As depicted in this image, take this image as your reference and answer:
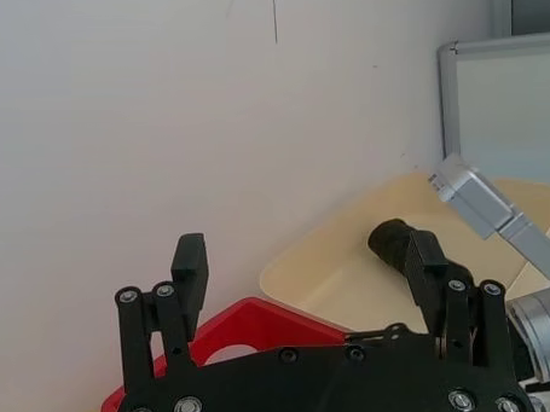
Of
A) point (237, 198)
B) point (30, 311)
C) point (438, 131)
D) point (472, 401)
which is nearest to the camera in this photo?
point (472, 401)

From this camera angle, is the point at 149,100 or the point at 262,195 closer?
the point at 149,100

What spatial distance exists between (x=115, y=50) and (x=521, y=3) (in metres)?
1.097

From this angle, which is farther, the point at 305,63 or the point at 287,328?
the point at 305,63

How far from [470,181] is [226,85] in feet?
1.153

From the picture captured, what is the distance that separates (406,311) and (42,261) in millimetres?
427

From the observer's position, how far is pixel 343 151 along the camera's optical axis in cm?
73.9

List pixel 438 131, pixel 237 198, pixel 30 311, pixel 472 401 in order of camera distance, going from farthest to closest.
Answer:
pixel 438 131 → pixel 237 198 → pixel 30 311 → pixel 472 401

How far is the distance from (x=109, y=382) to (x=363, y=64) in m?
0.566

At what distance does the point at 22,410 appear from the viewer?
1.384ft

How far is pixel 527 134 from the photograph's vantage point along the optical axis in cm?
84.7

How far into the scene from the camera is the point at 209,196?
0.558 m

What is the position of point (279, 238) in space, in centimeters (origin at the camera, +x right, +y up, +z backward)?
(0.7, -4.5, -66.2)

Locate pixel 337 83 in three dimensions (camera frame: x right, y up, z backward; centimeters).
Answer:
(9.4, 18.2, -70.4)

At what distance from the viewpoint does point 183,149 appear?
0.519m

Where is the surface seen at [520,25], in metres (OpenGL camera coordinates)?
(0.623, 0.457, -1.163)

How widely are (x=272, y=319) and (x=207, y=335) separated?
6.9 cm

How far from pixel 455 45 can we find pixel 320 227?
478 mm

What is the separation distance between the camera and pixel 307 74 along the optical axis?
65.0 cm

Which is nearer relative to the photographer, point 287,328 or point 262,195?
point 287,328

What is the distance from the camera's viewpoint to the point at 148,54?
0.465m

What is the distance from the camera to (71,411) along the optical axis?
17.95 inches

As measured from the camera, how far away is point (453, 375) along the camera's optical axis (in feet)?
0.380
